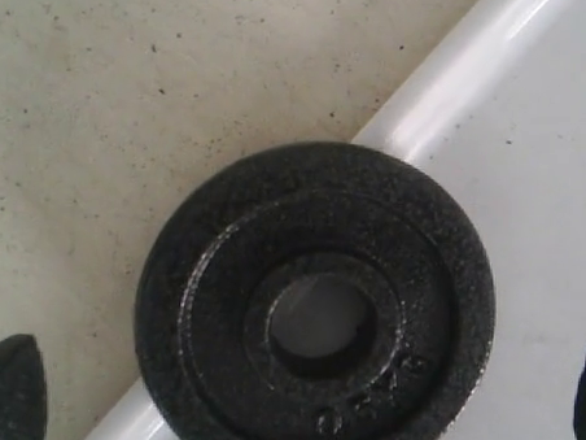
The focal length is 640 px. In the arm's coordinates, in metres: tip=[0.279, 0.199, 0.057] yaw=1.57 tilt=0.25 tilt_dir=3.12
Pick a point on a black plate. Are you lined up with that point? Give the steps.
Black plate: at (315, 317)
Spot straight below the gripper: (312, 308)
Error right in the picture ≈ 0.001 m
Error up in the picture ≈ -0.002 m
Picture right, in the arm's axes = (cos(yaw), sin(yaw)) = (cos(1.57), sin(1.57)) = (0.001, 1.000)
Picture up, in the arm's axes = (-sin(yaw), cos(yaw)) = (-1.000, 0.001)
Move = error right · picture right + error up · picture up = 0.001 · (0.001, 1.000) + (-0.002) · (-1.000, 0.001) = (0.002, 0.001) m
Target = tip + move = (0.279, 0.199) + (0.002, 0.001) = (0.281, 0.200) m
Length of the move = √(0.002² + 0.001²) = 0.002 m
Lined up (within 0.02 m)? 0.002 < 0.02, so yes
